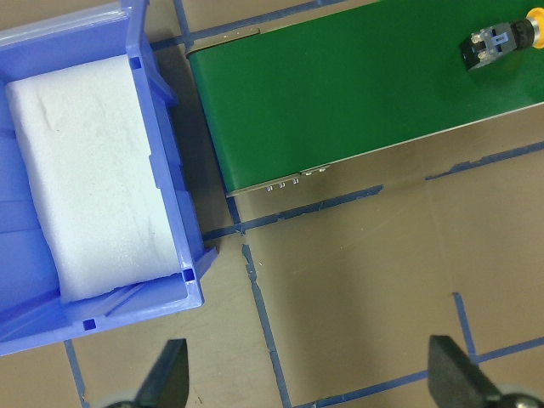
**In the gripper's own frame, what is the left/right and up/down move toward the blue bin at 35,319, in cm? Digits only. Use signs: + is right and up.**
-25.7, -8.4

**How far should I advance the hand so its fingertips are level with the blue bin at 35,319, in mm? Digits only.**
234

